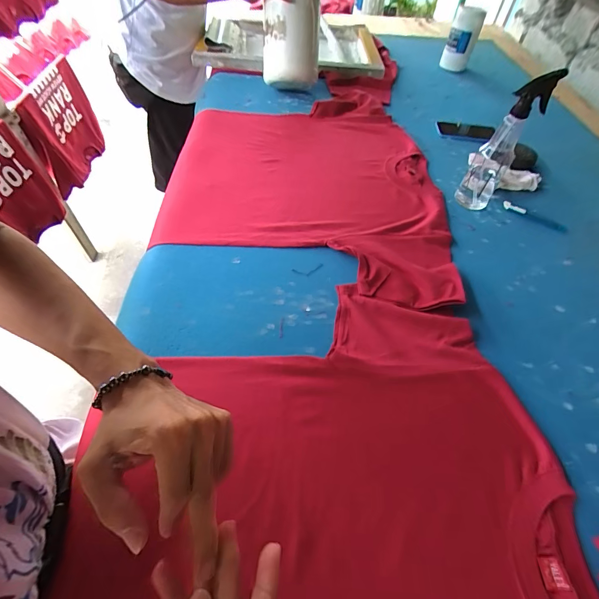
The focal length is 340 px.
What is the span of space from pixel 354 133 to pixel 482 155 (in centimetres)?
35.0

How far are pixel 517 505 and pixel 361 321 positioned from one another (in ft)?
0.930

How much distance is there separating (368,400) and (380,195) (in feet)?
1.491

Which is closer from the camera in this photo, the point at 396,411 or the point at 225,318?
the point at 396,411

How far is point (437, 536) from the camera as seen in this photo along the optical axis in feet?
1.187

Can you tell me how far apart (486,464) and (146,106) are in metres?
1.365

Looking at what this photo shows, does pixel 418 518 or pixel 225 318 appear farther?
pixel 225 318

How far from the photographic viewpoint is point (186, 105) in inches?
46.91

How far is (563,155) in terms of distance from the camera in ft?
2.758

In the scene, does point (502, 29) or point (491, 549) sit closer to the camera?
point (491, 549)

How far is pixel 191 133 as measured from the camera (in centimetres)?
82.7

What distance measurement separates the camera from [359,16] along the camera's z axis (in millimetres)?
1513

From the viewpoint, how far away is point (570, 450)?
1.390 ft

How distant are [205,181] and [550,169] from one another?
0.808 meters

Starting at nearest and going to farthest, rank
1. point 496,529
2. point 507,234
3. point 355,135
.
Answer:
point 496,529 < point 507,234 < point 355,135

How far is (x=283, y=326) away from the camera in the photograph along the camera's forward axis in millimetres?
506

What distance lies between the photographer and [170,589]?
0.715 feet

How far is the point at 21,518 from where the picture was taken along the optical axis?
280 millimetres

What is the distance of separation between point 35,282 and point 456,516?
492 millimetres

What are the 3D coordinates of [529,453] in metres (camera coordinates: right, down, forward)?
(0.283, 0.188, 0.411)

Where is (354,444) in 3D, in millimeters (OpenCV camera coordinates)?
(68, 180, 416)

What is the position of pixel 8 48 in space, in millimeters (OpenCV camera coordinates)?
(-1569, -1355, 1812)

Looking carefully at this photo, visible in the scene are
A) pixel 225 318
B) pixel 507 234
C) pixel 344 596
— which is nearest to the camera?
pixel 344 596
